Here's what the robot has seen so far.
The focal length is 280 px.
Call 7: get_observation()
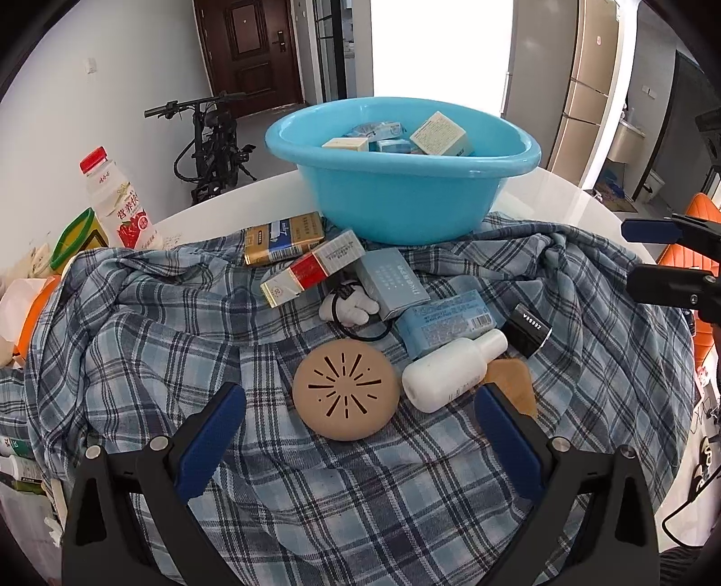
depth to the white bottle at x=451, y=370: 0.182 m
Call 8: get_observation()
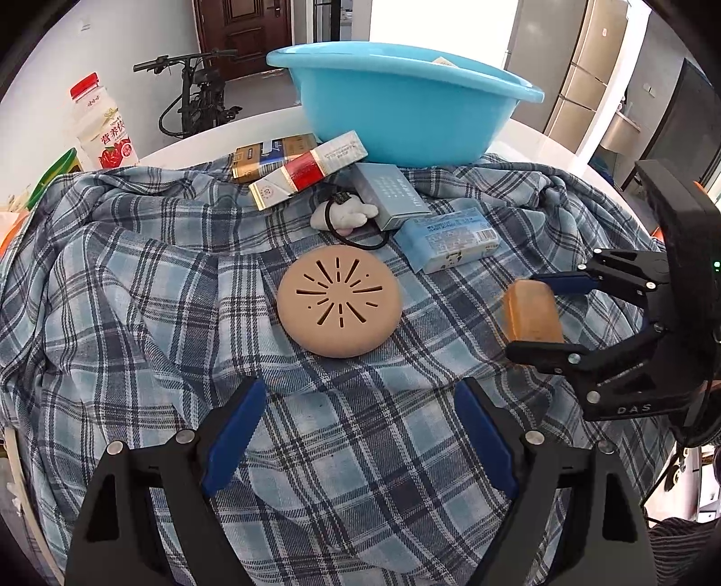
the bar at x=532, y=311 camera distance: 0.169 m
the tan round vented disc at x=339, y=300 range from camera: 0.175 m
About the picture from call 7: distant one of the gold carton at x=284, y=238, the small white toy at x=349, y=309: the gold carton
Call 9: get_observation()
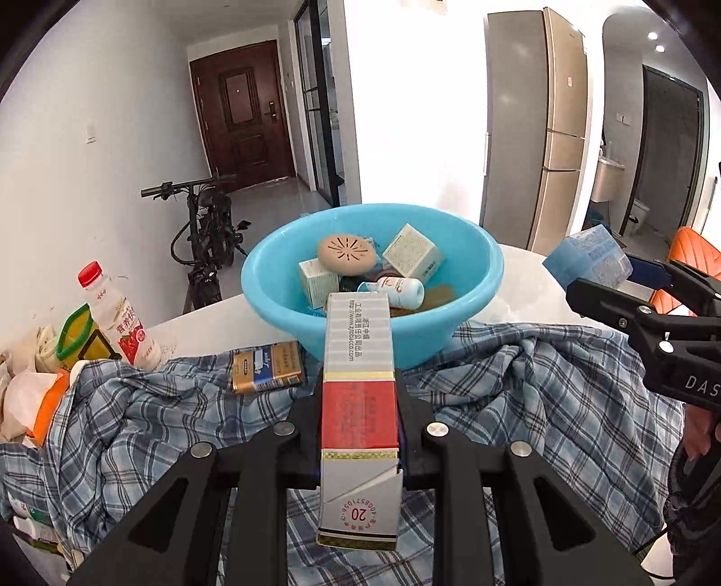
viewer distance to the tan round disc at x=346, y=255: 0.361 m
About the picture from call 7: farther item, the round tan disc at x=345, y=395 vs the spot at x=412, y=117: the spot at x=412, y=117
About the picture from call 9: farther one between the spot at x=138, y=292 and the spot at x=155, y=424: the spot at x=138, y=292
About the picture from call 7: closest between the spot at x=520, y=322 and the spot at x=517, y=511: the spot at x=517, y=511
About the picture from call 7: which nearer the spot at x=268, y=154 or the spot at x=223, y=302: the spot at x=223, y=302
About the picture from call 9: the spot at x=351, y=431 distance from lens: 0.075 m
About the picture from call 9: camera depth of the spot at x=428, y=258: 0.361 m
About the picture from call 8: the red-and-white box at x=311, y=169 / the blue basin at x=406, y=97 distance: 0.094 m
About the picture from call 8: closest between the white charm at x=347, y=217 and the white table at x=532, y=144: the white charm
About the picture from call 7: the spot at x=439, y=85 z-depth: 1.194 m
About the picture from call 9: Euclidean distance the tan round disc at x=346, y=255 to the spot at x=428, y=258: 0.110 m
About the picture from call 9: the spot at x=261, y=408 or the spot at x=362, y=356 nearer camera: the spot at x=362, y=356
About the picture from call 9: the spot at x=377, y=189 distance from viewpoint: 1.550 m
